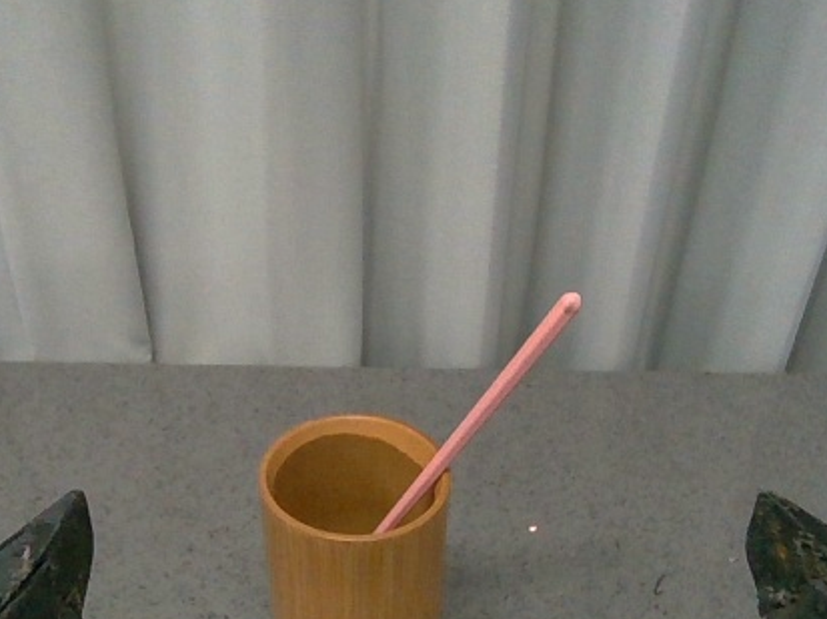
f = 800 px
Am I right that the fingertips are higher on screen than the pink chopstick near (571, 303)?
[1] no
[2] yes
1

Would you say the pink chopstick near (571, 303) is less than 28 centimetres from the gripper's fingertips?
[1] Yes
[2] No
1

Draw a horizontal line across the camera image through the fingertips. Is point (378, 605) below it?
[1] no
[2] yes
2

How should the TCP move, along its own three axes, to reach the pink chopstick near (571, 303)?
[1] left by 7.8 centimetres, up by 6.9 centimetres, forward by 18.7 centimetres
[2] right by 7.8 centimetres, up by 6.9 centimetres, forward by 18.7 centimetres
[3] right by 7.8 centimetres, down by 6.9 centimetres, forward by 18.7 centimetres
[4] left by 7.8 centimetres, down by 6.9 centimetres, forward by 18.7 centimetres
3

